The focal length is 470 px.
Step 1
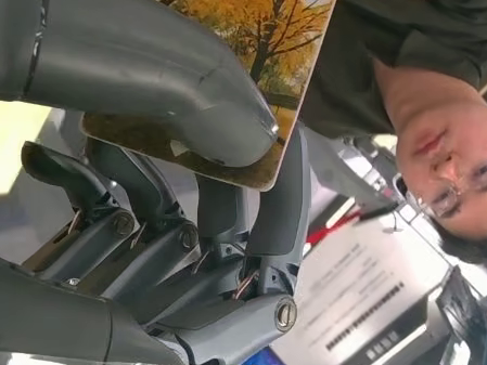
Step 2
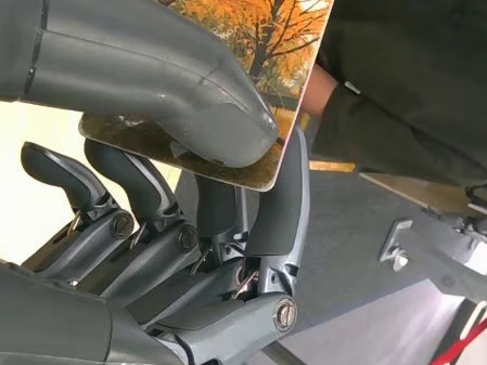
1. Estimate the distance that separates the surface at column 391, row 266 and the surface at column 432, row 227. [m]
Close to 0.44 meters.
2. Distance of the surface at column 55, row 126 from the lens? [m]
0.46 meters.
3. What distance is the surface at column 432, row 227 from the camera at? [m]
I'd estimate 3.63 meters.
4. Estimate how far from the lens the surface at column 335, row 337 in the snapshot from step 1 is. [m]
I'd estimate 6.51 meters.
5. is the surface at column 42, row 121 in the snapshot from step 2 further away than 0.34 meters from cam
yes
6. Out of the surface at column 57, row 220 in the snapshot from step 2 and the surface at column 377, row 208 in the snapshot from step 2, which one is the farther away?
The surface at column 377, row 208 in the snapshot from step 2, I'd say.
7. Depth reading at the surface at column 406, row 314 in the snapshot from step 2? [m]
Roughly 4.50 meters from the viewpoint.
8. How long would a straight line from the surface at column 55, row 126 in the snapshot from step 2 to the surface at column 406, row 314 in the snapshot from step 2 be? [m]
About 4.63 meters apart.
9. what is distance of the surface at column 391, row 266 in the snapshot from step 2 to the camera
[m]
Roughly 3.67 meters from the viewpoint.
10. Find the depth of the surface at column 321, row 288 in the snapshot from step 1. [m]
Approximately 6.75 meters.
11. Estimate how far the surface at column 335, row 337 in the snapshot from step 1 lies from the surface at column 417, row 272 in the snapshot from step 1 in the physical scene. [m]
roughly 1.48 meters
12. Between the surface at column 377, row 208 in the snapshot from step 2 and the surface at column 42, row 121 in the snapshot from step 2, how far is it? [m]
approx 2.86 meters
